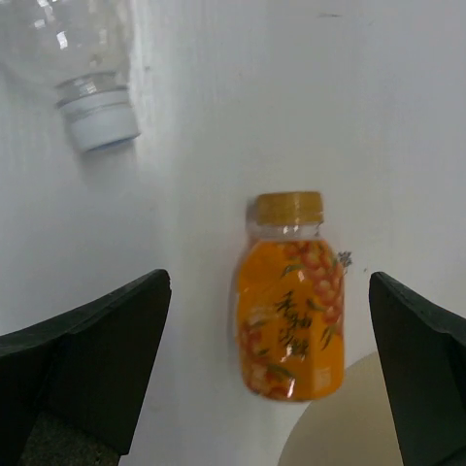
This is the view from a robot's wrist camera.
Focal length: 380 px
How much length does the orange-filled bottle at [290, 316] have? Looks like 11.5 cm.
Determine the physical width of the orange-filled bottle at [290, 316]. The orange-filled bottle at [290, 316]: about 6.4 cm.
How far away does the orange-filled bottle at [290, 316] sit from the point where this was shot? Somewhere near 20.4 cm.
